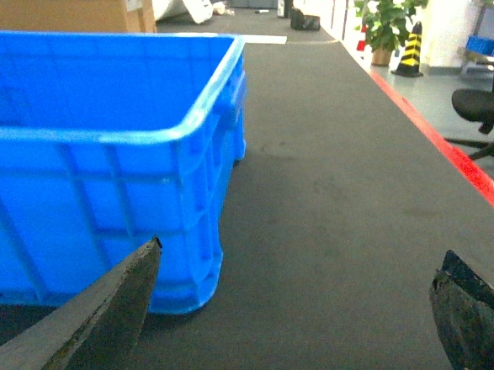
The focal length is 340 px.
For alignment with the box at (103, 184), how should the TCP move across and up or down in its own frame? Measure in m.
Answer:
It's 0.113 meters left and 0.045 meters down.
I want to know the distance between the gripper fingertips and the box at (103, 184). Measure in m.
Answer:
Estimated at 0.164 meters.
